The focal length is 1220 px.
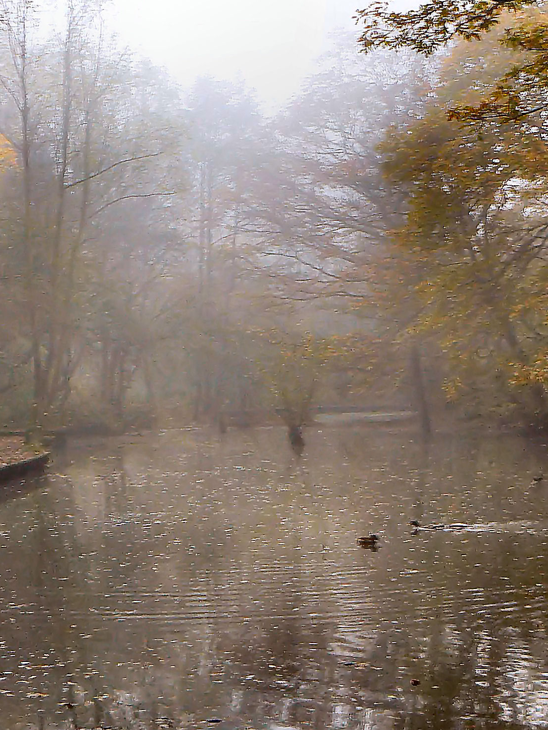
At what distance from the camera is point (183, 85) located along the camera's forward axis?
5304 cm

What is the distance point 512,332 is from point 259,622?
70.9 ft

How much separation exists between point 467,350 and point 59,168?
1627 cm

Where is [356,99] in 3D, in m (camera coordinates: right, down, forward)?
(2.85, -9.06, 42.05)

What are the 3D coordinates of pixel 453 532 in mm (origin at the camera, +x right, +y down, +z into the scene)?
(2077, 1937, 13880)

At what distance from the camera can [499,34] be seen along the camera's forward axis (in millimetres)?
29680

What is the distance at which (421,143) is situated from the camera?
23.3 metres

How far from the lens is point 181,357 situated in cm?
4831

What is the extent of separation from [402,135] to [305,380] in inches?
374

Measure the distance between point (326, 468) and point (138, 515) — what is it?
27.6 ft

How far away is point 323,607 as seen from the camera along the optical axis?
952cm

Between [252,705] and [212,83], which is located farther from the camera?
[212,83]

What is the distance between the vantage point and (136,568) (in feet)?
38.4

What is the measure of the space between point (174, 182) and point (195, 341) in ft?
22.6

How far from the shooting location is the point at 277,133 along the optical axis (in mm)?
44203

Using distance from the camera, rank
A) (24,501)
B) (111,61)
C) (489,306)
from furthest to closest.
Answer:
1. (111,61)
2. (489,306)
3. (24,501)

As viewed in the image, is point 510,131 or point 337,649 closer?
point 337,649

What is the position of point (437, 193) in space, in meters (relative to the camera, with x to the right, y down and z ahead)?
(2.84, -2.96, 21.15)

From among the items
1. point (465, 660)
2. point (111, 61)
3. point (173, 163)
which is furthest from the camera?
point (173, 163)

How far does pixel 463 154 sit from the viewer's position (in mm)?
21323

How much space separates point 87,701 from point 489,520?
29.5ft

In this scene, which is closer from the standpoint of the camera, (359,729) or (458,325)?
(359,729)

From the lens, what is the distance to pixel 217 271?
167 feet
